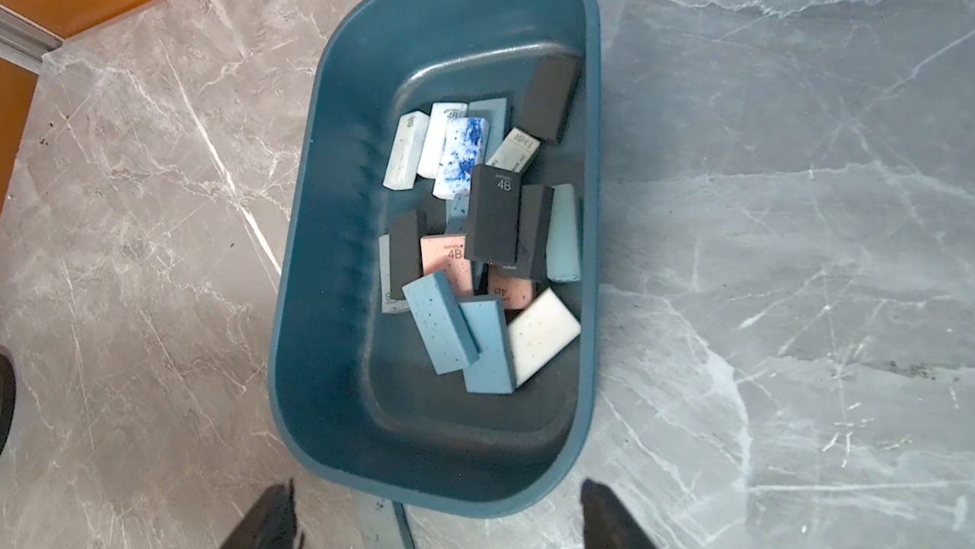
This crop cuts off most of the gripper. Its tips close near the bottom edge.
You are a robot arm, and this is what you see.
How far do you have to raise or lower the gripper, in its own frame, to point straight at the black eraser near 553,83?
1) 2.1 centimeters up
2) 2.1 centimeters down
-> 1
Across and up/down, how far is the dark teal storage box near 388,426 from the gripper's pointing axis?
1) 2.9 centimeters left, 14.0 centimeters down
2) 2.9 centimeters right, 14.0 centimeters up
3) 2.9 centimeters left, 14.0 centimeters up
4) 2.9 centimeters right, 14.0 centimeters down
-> 1
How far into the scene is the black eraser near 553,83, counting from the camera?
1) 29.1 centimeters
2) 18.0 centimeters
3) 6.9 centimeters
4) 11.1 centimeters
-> 1
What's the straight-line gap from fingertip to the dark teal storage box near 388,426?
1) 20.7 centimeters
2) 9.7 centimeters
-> 1
